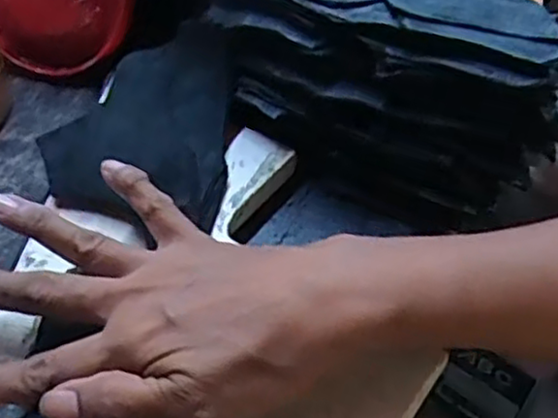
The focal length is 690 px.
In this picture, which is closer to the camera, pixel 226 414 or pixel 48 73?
pixel 226 414

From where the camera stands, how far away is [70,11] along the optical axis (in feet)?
1.524

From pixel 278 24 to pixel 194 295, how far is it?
173 millimetres

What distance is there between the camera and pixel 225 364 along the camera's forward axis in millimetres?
260

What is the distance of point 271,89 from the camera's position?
40.0cm

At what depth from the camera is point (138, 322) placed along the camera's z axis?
0.273 metres

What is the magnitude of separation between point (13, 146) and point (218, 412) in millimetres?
269

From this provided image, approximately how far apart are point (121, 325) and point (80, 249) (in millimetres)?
50

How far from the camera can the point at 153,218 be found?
0.327 meters

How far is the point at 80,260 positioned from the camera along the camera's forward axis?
309 mm

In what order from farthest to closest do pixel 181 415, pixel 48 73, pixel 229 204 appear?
pixel 48 73
pixel 229 204
pixel 181 415

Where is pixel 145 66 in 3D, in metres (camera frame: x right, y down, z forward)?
(-0.083, -0.089, 0.438)

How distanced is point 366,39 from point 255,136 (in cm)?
10.1

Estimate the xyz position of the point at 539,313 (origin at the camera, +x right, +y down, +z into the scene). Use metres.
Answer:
(0.110, 0.044, 0.288)

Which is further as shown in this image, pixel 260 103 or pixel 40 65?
pixel 40 65

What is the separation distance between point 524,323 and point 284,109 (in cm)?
18.3

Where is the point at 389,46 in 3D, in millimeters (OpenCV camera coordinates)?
(56, -82, 350)

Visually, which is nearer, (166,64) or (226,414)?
(226,414)

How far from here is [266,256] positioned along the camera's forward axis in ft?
0.943

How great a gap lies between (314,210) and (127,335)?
0.537 feet

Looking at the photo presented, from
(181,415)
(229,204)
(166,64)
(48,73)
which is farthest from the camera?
(48,73)

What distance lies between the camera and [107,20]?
0.466m

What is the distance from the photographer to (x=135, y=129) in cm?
39.8
